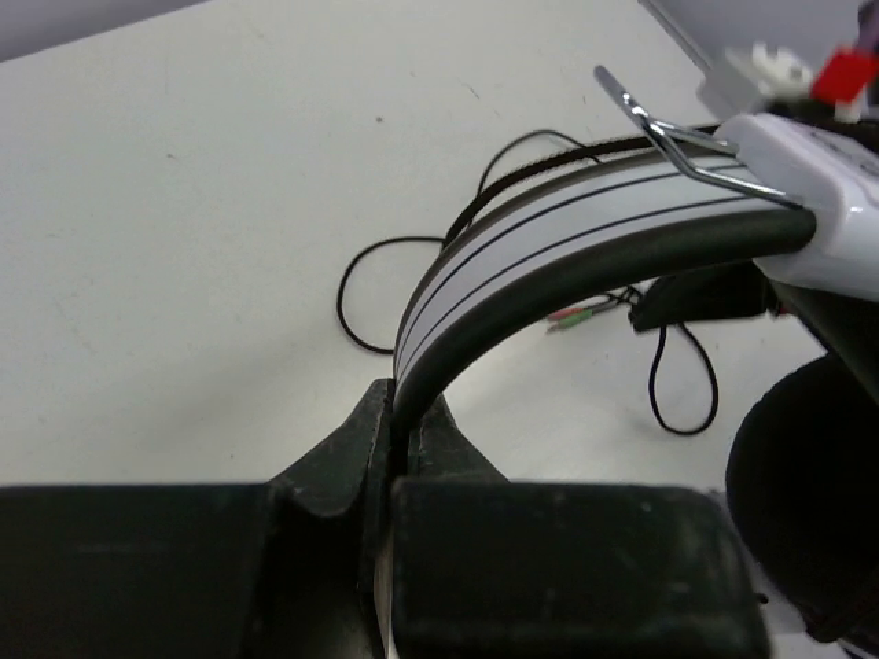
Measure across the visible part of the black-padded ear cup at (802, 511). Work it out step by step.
Physical size: about 7.7 cm
Endpoints: (802, 367), (802, 611)
Apparent size = 611 - 367 = 244 px
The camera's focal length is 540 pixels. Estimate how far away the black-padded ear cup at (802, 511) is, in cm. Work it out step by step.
Depth = focal length * physical size / apparent size = 540 * 7.7 / 244 = 17.0 cm
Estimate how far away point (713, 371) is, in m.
0.515
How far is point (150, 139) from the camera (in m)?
0.512
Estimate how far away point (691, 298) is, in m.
0.349
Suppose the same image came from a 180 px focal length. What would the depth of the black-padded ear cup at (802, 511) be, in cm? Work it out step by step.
Depth = focal length * physical size / apparent size = 180 * 7.7 / 244 = 5.7 cm
